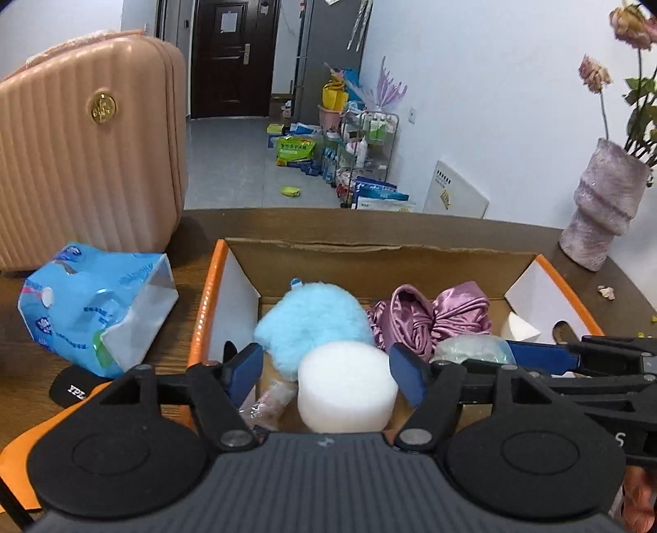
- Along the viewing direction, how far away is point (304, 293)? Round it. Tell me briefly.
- About 23 centimeters from the camera.
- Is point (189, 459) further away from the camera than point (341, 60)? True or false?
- false
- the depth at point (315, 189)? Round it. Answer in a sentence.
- I'd estimate 216 centimeters.
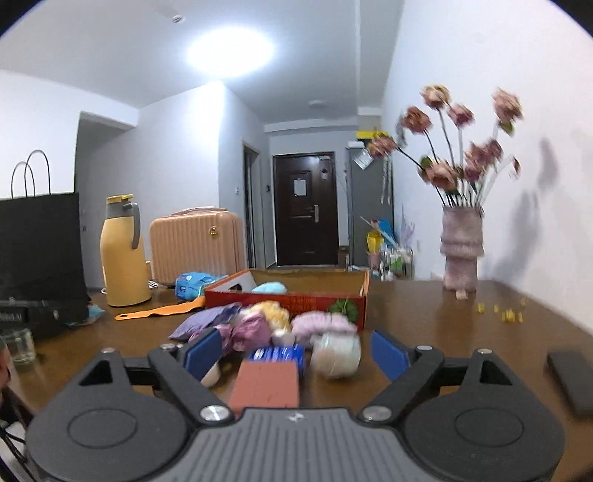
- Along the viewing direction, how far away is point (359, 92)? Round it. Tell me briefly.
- About 289 centimeters from the camera.
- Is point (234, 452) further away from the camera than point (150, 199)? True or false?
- false
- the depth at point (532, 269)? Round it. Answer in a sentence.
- I'd estimate 55 centimeters.
